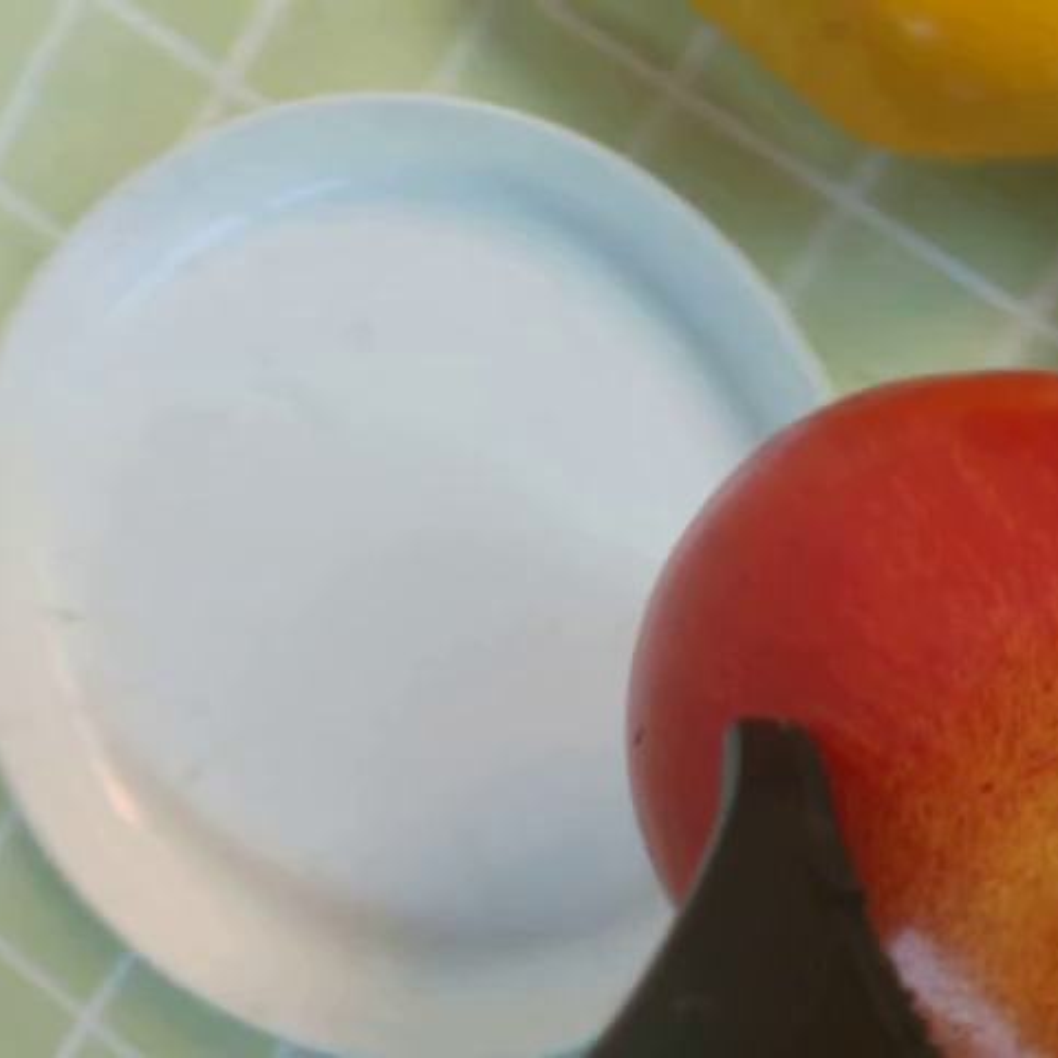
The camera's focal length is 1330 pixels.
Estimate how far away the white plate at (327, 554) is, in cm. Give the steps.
Physical span ≈ 18.6 cm
Opposite edges: (215, 1006), (489, 108)
Span in the image = √((489 − 215)² + (1006 − 108)²) = 939 px
Depth = focal length × physical span / span in the image = 1330 × 18.6 / 939 = 26.3 cm
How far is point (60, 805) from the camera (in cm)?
28.2
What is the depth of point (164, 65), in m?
0.285
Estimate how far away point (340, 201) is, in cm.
27.1
